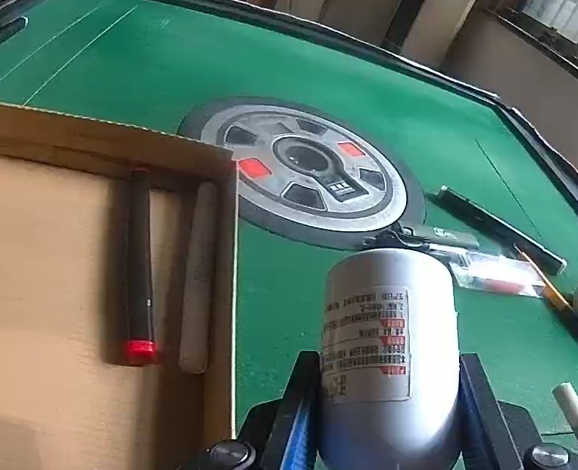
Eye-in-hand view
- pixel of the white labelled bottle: 390,335
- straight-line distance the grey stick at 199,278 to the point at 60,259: 3.2 inches
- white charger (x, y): no white charger in view
